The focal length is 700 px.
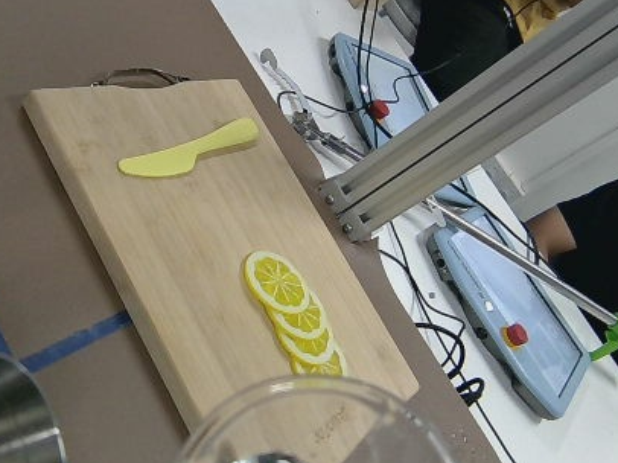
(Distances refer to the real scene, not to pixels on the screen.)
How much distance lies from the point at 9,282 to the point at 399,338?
0.38m

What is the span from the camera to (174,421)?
449mm

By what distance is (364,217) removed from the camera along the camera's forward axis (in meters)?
0.68

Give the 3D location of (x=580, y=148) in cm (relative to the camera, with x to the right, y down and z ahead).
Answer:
(90.2, -27.9, 241.9)

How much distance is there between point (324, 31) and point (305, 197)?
0.59m

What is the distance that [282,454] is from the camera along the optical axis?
271mm

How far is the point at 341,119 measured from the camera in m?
1.03

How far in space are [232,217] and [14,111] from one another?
0.18 m

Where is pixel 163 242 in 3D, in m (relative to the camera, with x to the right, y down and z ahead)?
(-0.103, 0.008, 0.492)

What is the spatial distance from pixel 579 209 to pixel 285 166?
0.99 m

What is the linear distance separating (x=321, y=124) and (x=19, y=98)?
564 mm

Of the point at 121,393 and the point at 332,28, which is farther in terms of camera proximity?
the point at 332,28

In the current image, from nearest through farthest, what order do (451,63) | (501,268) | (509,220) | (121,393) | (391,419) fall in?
(391,419), (121,393), (501,268), (509,220), (451,63)

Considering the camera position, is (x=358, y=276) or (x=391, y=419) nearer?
(x=391, y=419)

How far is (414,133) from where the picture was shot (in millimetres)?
628

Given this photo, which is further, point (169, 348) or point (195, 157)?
point (195, 157)

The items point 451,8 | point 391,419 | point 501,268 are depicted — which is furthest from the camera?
point 451,8

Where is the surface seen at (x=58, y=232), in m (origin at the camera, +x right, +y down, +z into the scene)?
(-0.165, 0.001, 0.453)

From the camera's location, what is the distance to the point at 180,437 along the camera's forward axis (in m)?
0.45

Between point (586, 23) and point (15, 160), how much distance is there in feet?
1.40

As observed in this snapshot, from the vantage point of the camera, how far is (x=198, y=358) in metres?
0.47

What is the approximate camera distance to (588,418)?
3.686 ft

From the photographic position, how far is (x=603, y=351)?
3.947 feet
